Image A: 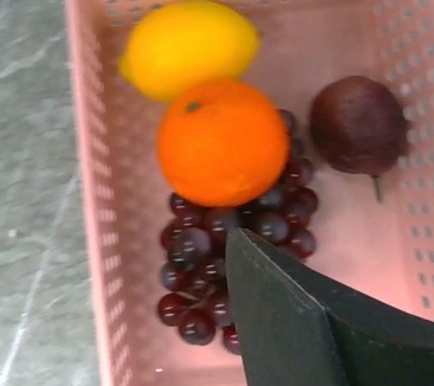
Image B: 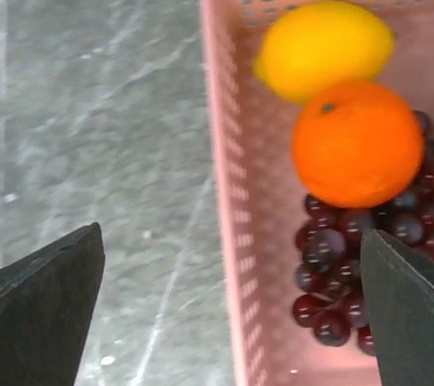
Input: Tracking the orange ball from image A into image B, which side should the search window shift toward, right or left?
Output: right
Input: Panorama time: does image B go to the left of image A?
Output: yes
